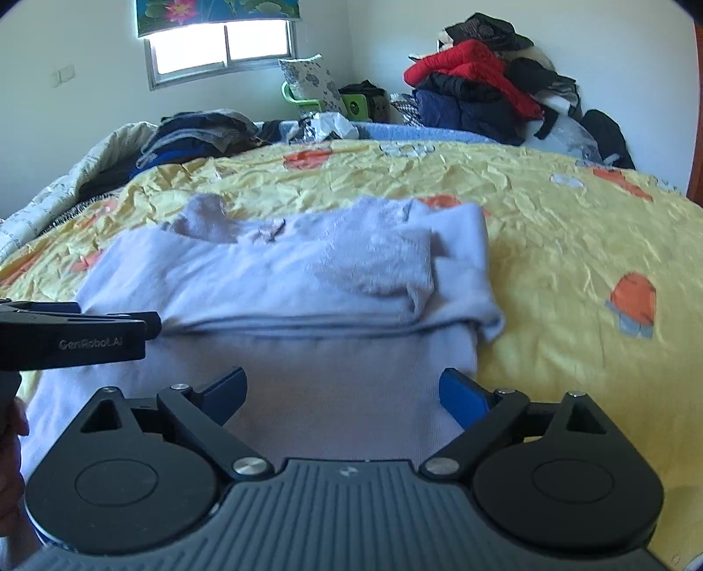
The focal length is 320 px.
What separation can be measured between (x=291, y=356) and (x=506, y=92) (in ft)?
5.14

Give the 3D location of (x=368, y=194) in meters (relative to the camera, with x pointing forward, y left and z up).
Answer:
(0.387, -0.027, 0.120)

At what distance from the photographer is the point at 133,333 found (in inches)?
5.76

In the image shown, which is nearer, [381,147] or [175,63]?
[381,147]

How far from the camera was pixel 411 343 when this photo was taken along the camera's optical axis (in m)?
0.18

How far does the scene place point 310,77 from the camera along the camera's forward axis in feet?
6.04

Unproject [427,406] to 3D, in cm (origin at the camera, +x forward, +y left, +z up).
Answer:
(14.4, -3.8, -5.3)

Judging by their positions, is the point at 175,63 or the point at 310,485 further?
the point at 175,63

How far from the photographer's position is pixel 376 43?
2.09 metres

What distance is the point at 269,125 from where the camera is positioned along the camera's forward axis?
1.08 m

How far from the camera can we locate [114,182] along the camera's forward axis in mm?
740

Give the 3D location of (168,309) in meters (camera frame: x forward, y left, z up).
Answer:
(0.215, 0.130, -0.012)

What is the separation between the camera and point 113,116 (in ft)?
4.58

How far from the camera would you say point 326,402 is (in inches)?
6.07

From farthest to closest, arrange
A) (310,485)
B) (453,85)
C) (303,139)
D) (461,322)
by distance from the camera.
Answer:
1. (453,85)
2. (303,139)
3. (461,322)
4. (310,485)

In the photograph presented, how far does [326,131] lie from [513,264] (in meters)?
0.67

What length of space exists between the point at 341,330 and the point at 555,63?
2.14 m

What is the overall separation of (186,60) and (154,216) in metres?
1.99

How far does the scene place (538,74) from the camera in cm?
112.8

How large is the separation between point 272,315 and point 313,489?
157 millimetres

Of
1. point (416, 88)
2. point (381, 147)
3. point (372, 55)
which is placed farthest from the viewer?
point (372, 55)

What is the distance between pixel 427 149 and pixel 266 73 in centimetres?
206.2

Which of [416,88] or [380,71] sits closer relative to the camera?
[416,88]
